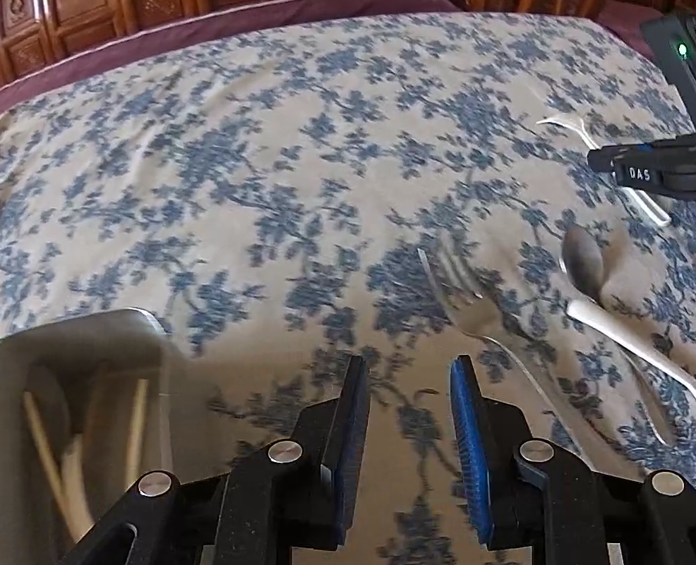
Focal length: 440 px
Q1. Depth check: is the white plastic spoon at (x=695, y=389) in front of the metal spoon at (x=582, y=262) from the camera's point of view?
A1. yes

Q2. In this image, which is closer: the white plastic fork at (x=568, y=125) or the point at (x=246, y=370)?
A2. the point at (x=246, y=370)

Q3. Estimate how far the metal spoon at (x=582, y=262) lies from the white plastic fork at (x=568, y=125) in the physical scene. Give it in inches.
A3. 6.8 inches

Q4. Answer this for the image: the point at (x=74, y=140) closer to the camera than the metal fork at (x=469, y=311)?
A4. no

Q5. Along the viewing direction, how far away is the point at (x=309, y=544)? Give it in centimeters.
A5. 6.8 centimeters

